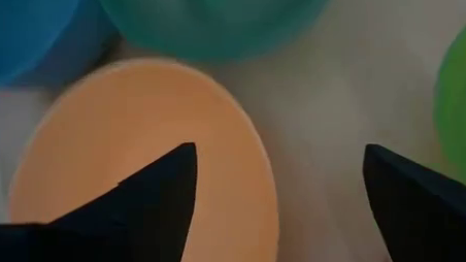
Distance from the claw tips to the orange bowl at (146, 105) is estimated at 15 cm.
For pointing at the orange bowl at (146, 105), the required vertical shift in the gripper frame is down.
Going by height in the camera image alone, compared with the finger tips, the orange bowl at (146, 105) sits higher.
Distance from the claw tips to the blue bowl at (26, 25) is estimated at 30 cm.
